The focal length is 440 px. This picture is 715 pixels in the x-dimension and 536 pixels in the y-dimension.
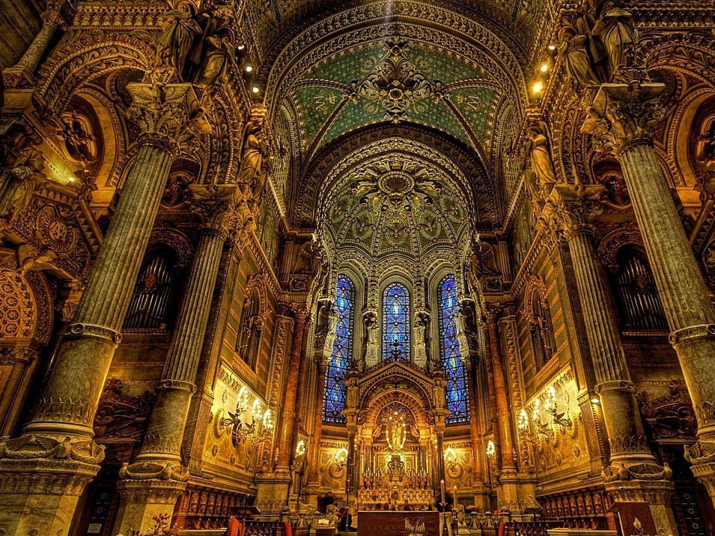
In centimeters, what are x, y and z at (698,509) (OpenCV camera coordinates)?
(772, 547, 921)

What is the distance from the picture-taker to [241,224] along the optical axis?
1365cm

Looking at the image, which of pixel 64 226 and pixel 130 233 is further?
pixel 64 226

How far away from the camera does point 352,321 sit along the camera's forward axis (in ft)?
97.1

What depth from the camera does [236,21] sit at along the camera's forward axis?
13597 mm

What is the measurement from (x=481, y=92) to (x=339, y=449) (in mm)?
19856

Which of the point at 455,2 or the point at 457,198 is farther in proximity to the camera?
the point at 457,198

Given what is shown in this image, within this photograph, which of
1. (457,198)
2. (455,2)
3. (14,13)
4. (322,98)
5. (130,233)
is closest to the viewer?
(130,233)

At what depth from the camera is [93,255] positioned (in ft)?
43.7

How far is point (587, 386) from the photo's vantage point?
1050 cm

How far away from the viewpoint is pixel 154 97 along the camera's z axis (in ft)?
31.5

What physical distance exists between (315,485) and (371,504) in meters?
2.88

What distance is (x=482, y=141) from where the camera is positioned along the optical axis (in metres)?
21.2

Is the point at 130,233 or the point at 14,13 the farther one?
the point at 14,13

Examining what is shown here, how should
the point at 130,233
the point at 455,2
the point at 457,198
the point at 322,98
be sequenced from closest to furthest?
1. the point at 130,233
2. the point at 455,2
3. the point at 322,98
4. the point at 457,198

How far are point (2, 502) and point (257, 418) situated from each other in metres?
9.72

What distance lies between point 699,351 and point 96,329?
939 centimetres

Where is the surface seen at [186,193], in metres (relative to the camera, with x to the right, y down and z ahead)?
(-5.55, -2.45, 14.96)

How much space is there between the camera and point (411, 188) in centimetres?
2825

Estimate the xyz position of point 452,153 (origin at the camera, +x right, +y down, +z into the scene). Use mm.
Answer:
(5022, -5975, 22429)

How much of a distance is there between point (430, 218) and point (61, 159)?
21650 millimetres

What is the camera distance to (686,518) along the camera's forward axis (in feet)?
30.2

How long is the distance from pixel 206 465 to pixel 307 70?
50.9 feet
